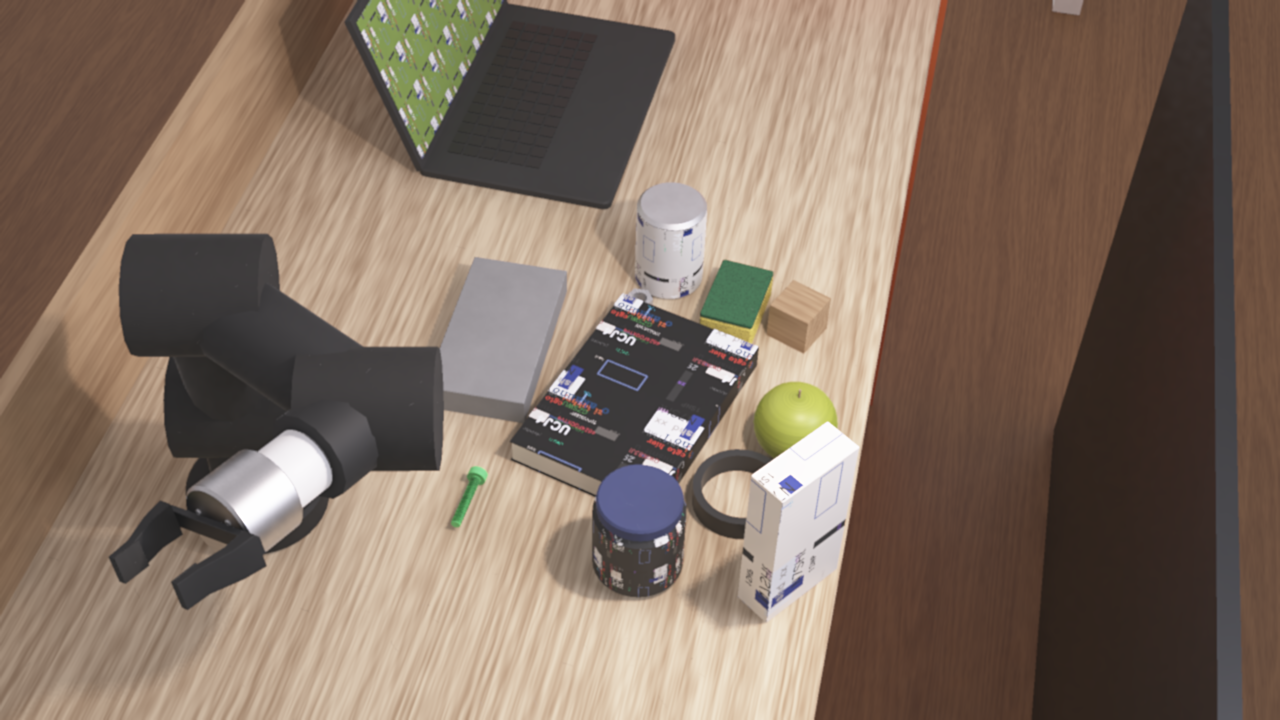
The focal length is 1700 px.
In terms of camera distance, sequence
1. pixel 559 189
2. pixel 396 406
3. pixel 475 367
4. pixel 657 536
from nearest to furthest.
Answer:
pixel 396 406, pixel 657 536, pixel 475 367, pixel 559 189

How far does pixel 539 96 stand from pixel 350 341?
76.8cm

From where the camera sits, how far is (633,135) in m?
2.015

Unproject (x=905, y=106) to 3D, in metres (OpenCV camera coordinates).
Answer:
(0.325, -0.310, 2.082)

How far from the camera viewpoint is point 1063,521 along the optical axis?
101.54 inches

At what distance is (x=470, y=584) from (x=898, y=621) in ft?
3.995

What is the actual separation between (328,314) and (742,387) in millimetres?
450

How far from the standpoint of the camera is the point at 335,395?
1317 mm

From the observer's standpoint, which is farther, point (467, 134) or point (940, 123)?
point (940, 123)

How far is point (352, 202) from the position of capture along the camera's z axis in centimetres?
194.2

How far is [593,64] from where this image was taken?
210.5 centimetres

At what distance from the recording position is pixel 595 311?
1.834 m

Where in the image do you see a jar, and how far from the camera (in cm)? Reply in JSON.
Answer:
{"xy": [638, 531], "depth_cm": 151.1}

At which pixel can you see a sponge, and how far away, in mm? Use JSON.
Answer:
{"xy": [737, 300], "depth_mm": 1799}

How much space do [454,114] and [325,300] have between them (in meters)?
0.325

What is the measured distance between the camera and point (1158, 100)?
2.374m

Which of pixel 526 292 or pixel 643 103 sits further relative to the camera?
pixel 643 103

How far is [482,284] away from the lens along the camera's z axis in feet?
5.947

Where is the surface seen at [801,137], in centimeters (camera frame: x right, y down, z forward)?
(19.3, -26.6, 203.8)
